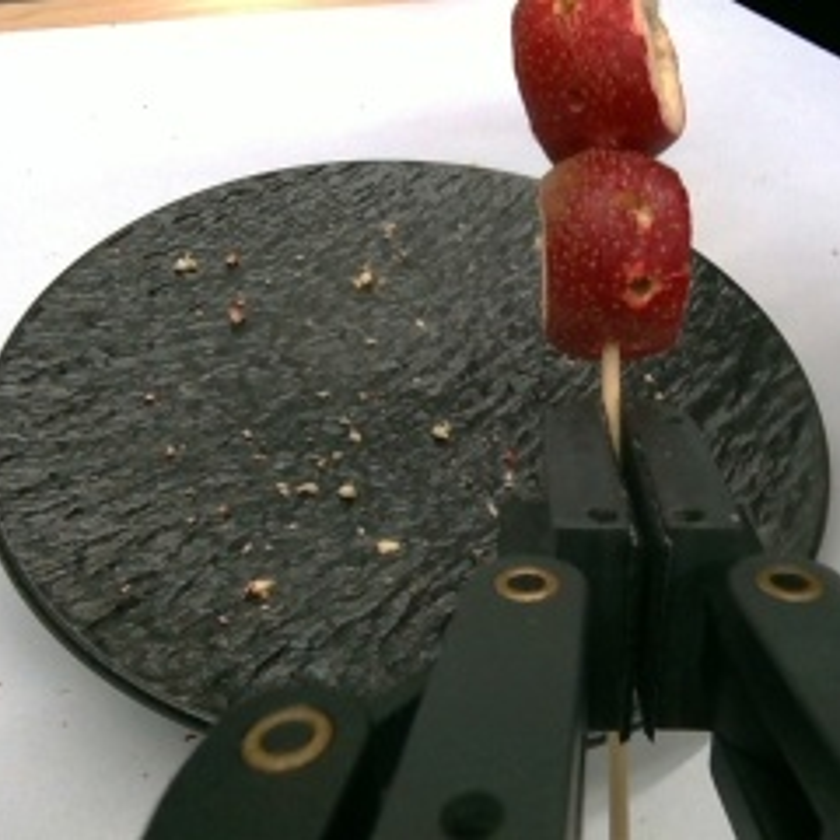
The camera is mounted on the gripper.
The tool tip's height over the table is 7 cm.
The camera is 16 cm above the table.
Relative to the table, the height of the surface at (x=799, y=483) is 2 cm.
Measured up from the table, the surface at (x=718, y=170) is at 0 cm.
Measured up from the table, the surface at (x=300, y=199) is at 2 cm.
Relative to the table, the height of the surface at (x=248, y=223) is 2 cm.
